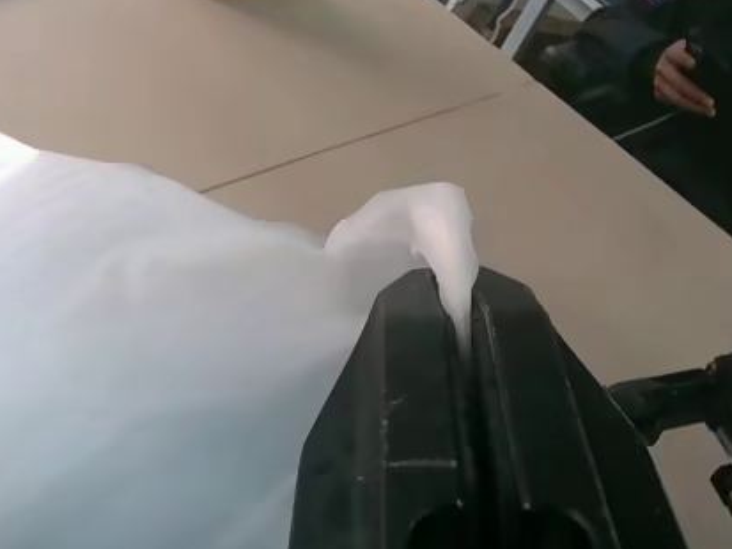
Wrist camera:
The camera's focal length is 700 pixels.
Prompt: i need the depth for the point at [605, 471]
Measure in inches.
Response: 2.4 in.

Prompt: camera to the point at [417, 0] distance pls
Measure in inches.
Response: 26.3 in.

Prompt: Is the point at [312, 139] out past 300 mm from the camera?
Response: Yes.

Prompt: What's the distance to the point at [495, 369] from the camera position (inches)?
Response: 2.7 in.

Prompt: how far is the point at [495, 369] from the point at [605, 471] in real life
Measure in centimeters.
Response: 1.4 cm.

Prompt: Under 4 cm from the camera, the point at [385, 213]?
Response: No.

